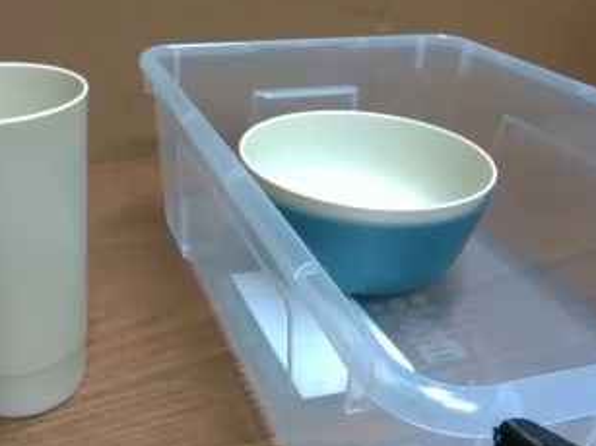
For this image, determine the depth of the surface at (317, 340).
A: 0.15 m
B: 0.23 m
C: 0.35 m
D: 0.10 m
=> B
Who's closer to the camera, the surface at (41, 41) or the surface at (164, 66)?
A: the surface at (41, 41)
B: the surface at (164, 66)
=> B
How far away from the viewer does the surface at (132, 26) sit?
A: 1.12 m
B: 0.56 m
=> B
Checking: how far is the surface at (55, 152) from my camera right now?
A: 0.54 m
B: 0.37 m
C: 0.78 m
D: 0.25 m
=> D
